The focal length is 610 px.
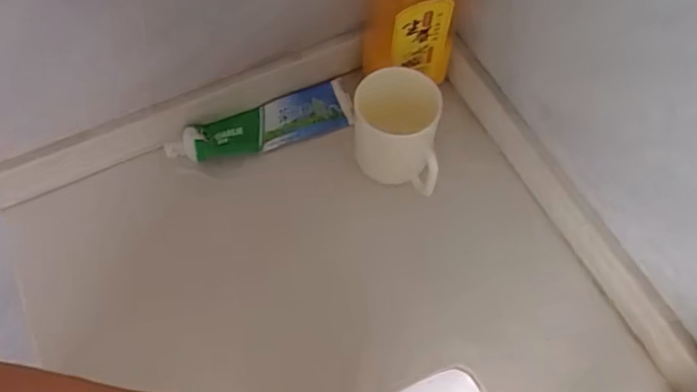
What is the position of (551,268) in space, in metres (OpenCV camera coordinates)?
(0.193, 0.069, 0.577)

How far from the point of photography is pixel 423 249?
0.603 meters

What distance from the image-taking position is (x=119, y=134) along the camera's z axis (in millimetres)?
587

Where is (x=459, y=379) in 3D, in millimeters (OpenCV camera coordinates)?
(116, 191, 632)

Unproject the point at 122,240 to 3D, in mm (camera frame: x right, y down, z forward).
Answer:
(-226, 44, 608)

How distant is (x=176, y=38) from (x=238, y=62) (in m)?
0.072

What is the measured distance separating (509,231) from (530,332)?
0.321ft

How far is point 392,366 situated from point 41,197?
381 millimetres

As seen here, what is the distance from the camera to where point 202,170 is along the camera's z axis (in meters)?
0.605

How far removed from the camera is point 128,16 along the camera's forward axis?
0.498 m

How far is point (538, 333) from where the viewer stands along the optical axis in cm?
56.6

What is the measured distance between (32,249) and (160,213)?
13.1 centimetres

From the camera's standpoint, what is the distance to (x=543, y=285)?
0.574m

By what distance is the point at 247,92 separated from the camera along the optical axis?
2.044 ft

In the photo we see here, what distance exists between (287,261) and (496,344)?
0.217 meters

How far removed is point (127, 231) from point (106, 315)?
89 mm

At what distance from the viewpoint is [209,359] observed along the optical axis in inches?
23.79

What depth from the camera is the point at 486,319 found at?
0.582 m
